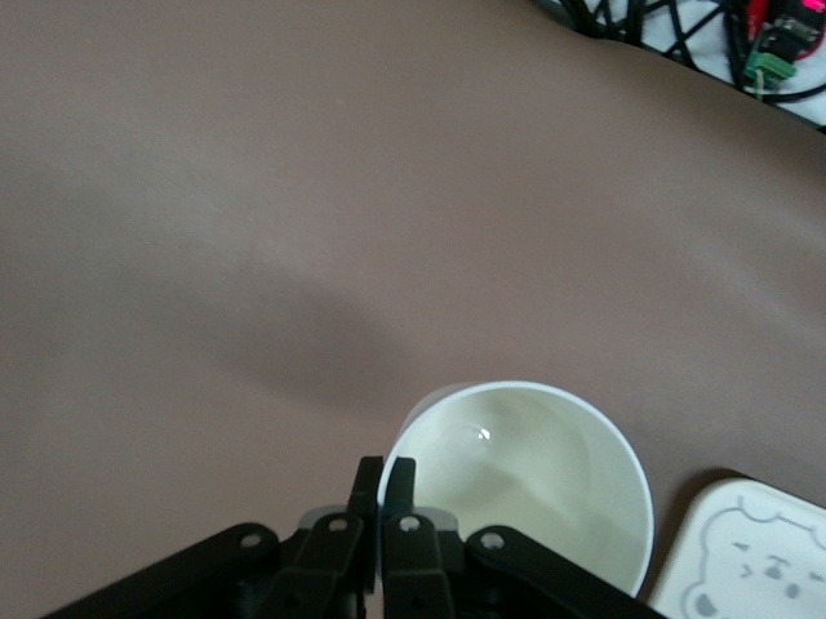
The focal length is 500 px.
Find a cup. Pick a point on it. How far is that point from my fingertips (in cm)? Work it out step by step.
Where the fingertips would meet: pixel (385, 504), depth ≈ 16.4 cm
Cup: pixel (542, 477), depth ≈ 18.8 cm
Ahead = object depth − fingertip depth = 18.8 − 16.4 = 2.4 cm
Right of the fingertips ≈ 5.8 cm
Down from the fingertips ≈ -0.1 cm
Straight-line distance = √(ahead² + right² + down²) = √(2.4² + 5.8² + (-0.1)²) = 6.3 cm
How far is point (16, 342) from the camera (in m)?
0.334
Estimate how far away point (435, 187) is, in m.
0.328
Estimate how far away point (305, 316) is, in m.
0.330
